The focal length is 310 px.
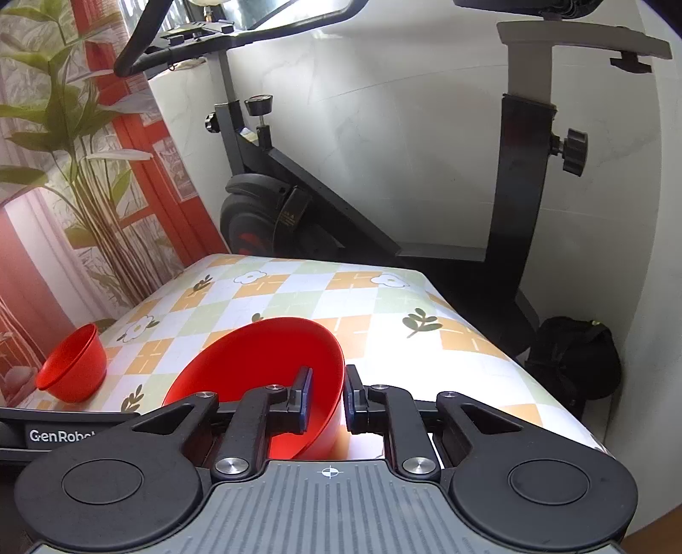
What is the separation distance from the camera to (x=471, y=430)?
67 mm

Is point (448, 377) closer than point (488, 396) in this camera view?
No

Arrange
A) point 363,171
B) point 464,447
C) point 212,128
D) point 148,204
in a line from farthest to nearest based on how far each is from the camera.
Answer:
1. point 363,171
2. point 212,128
3. point 148,204
4. point 464,447

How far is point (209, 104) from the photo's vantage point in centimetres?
86.3

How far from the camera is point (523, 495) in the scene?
1.64 inches

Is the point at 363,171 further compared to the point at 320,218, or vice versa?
the point at 363,171

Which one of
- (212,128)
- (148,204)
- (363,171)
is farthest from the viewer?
(363,171)

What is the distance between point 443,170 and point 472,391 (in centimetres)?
62.5

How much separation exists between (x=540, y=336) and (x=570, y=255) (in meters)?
0.204

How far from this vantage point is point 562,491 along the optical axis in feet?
0.128

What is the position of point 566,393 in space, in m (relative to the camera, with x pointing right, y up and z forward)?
(0.521, -0.207, 0.525)

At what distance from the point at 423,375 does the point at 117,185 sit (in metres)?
0.645

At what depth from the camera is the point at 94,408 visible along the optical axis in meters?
0.271

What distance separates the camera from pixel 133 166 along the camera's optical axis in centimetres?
52.8

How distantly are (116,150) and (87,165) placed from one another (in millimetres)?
68

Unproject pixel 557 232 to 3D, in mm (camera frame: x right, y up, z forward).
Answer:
(495, 139, 540)

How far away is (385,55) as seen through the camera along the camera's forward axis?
54.9 cm

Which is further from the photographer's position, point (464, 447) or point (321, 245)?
point (321, 245)

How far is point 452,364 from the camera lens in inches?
7.63

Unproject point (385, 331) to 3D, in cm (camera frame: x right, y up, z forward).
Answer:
(4.6, -2.6, 24.1)

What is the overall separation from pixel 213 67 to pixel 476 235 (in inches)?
27.86

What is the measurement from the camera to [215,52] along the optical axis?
47.5cm

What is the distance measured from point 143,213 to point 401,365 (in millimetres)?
600
